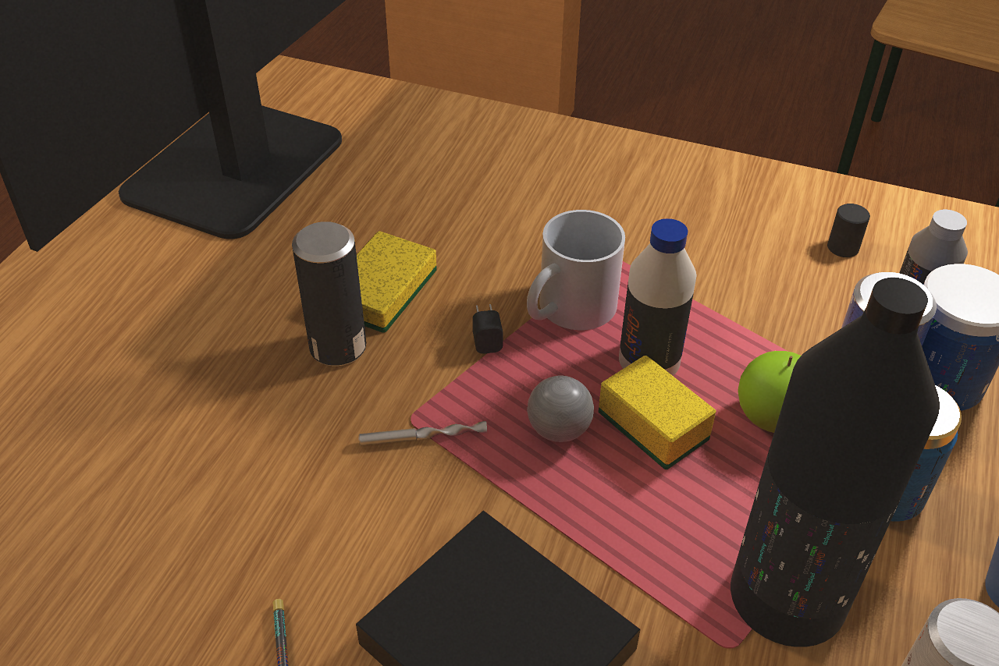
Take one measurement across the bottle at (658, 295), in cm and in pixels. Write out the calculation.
Real size ≈ 5.6 cm
Edge pixels: (626, 290), (691, 300)
Size in pixels = √((691 − 626)² + (300 − 290)²) = 66 px
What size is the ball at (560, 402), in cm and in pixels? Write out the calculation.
Real size ≈ 5.5 cm
Edge pixels: (560, 375), (560, 441)
Size in pixels = 441 − 375 = 66 px
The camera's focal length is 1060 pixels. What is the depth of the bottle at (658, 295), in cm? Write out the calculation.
Depth = focal length × real size / size in pixels = 1060 × 5.6 / 66 = 89.9 cm
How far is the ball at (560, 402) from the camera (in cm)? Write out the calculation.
Depth = focal length × real size / size in pixels = 1060 × 5.5 / 66 = 88.3 cm
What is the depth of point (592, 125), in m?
1.264
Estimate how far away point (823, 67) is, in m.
3.177
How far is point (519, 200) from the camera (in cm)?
115.9
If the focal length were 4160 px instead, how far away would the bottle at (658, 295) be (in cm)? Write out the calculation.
Depth = focal length × real size / size in pixels = 4160 × 5.6 / 66 = 353.0 cm
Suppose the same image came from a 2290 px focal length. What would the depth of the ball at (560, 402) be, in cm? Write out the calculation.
Depth = focal length × real size / size in pixels = 2290 × 5.5 / 66 = 190.8 cm
